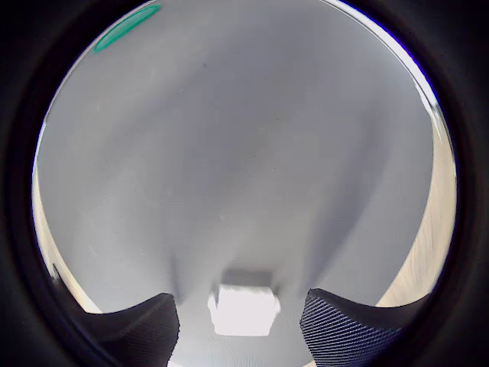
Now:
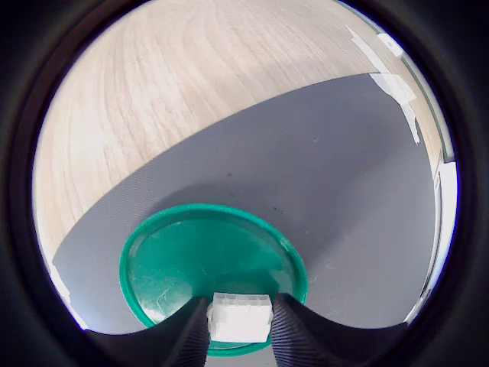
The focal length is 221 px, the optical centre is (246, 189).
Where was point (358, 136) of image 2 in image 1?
out of view
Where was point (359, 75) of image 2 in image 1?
out of view
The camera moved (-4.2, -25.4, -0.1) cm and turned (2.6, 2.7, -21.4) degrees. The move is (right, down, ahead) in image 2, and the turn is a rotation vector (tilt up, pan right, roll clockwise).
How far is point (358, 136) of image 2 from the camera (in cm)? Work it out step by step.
Match in image 1: out of view, so can't triangulate
Depth by eye ≈ 11.9 cm
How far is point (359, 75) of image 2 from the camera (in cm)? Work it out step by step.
Match in image 1: out of view, so can't triangulate
Depth by eye ≈ 12.6 cm
